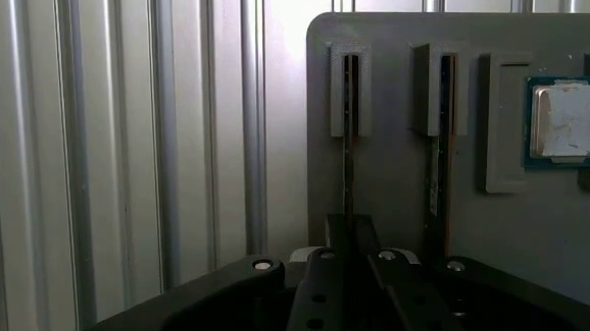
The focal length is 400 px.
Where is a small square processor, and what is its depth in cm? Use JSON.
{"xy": [569, 110], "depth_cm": 15.9}
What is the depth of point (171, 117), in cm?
17.5
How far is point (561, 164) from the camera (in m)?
0.165
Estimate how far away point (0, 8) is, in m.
0.169
